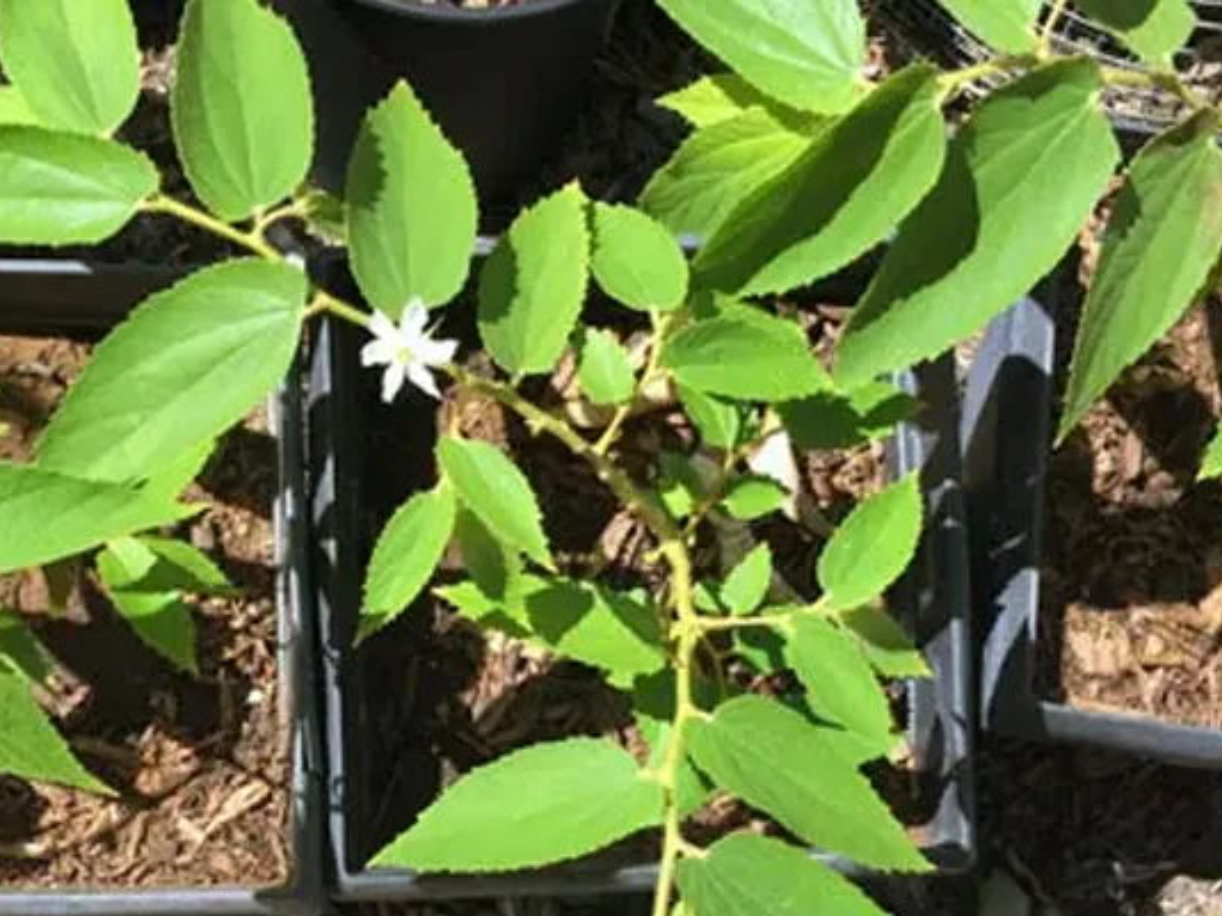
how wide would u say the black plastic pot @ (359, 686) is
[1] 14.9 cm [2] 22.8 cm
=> 1
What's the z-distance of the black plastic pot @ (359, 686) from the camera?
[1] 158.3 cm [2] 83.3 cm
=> 2
